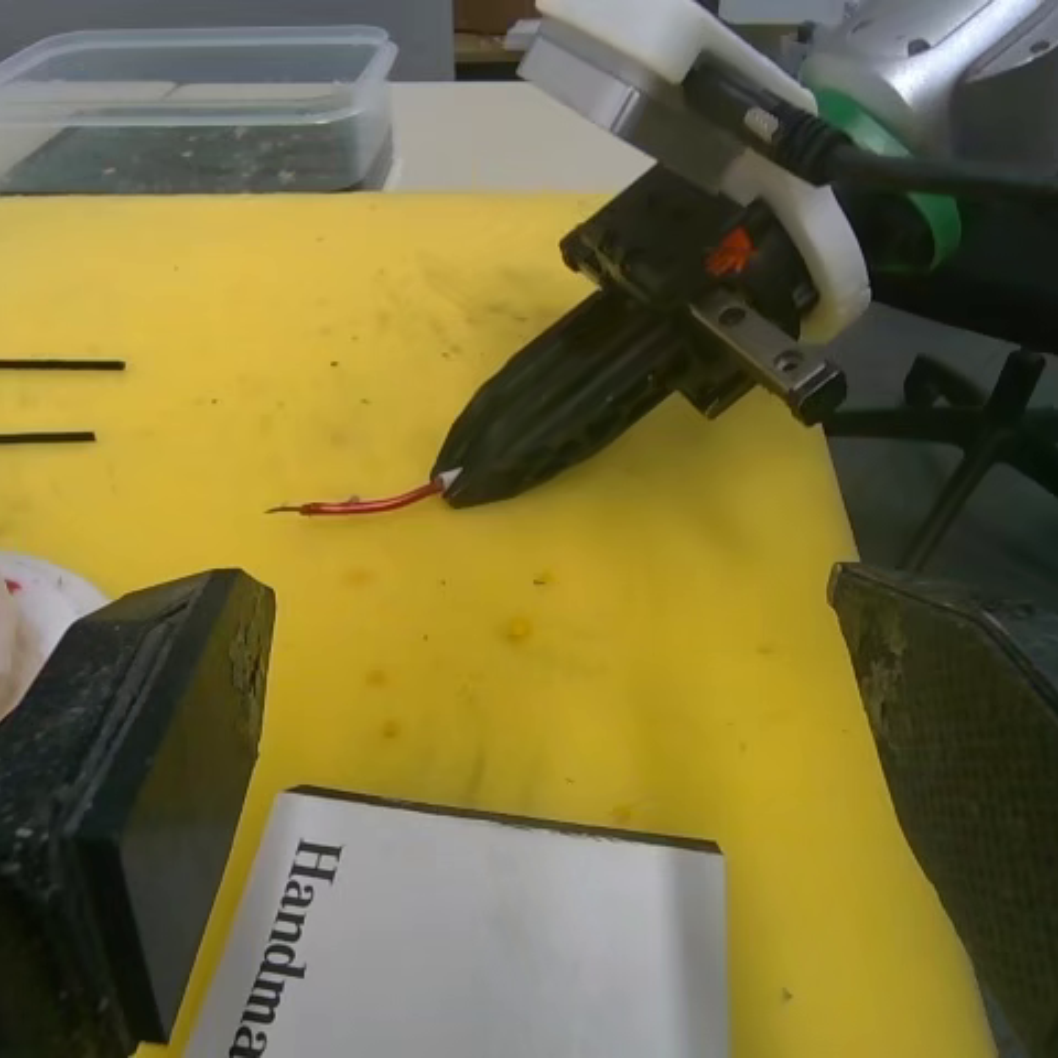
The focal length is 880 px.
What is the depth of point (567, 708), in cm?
20.0
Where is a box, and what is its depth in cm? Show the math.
Location: (406, 931)
Endpoints: (234, 923), (724, 923)
Apparent size = 724 − 234 = 490 px
Actual size ≈ 8.6 cm
Depth = focal length × actual size ÷ apparent size = 880 × 8.6 ÷ 490 = 15.4 cm
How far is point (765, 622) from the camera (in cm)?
21.9
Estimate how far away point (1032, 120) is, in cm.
21.9
